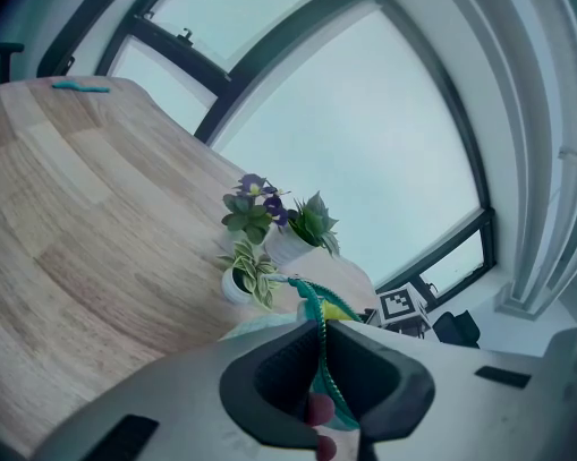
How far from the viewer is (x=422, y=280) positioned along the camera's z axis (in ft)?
4.005

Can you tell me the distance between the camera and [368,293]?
2.120 feet

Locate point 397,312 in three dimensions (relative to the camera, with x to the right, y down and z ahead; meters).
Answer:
(0.169, 0.131, 0.219)

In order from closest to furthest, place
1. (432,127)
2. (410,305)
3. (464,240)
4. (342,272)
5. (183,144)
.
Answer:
1. (410,305)
2. (183,144)
3. (342,272)
4. (432,127)
5. (464,240)

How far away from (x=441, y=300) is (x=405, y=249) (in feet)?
3.526

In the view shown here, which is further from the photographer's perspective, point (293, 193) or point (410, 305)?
point (293, 193)

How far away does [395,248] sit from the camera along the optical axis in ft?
3.773

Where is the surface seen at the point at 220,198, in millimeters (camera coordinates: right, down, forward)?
(-164, -76, 406)

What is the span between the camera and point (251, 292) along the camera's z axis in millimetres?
238

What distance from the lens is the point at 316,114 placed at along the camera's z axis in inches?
29.61

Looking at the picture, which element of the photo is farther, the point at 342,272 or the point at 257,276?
the point at 342,272

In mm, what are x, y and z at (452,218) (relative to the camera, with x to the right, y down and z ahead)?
(1251, -115, 957)

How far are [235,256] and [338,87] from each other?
892mm

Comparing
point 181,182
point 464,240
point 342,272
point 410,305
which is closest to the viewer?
point 410,305

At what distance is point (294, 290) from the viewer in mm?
365

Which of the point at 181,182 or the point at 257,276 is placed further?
the point at 181,182

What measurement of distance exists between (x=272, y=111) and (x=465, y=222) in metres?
1.580

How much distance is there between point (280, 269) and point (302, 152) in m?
0.693

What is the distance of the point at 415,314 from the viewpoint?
0.651 feet

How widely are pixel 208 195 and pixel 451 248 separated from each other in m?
1.633

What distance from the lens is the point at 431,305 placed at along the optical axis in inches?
57.33

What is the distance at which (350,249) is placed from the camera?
3.869 feet

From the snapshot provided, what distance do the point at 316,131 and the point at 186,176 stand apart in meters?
0.677
